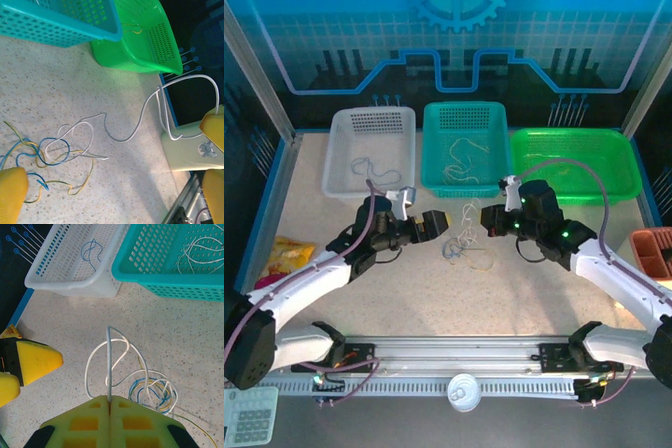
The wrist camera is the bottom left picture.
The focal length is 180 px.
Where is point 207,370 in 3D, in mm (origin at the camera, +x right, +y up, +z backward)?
(135, -49, -261)

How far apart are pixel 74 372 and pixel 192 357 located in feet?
0.779

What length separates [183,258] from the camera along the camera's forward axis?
350mm

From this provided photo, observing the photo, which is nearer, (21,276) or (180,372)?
(180,372)

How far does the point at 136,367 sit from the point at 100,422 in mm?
260

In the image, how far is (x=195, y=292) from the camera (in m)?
0.269

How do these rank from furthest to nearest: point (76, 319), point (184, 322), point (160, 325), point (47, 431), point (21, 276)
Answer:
point (21, 276) > point (76, 319) > point (160, 325) > point (184, 322) > point (47, 431)

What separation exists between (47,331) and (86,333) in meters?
0.148

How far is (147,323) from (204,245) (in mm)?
175

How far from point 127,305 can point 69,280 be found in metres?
0.230

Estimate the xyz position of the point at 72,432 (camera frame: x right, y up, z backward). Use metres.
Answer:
(-0.013, -0.032, -0.060)

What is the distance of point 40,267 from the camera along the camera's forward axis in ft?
1.558

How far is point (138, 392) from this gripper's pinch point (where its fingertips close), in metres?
0.217

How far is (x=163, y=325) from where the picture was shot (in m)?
0.325

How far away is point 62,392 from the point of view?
0.387 m

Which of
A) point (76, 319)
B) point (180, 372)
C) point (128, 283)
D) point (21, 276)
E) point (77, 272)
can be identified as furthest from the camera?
point (21, 276)

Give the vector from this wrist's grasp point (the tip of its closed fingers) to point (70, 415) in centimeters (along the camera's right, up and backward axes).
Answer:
(-1.5, 0.4, 2.2)

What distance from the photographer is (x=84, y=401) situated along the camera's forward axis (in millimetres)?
350

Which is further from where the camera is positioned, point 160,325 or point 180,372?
point 160,325

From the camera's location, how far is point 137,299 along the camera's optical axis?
0.379m

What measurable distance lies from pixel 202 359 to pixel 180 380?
44 mm

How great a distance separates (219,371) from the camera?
0.252 meters

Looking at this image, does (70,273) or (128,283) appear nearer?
(128,283)

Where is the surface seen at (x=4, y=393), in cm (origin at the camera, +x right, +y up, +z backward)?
(-7.1, -3.8, -11.8)

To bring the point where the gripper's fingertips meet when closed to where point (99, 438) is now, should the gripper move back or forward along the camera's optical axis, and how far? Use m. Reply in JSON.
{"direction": "back", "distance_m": 0.036}

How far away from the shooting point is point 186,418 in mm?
249

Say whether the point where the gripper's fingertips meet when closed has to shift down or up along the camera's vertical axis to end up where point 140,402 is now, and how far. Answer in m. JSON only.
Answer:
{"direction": "down", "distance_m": 0.071}
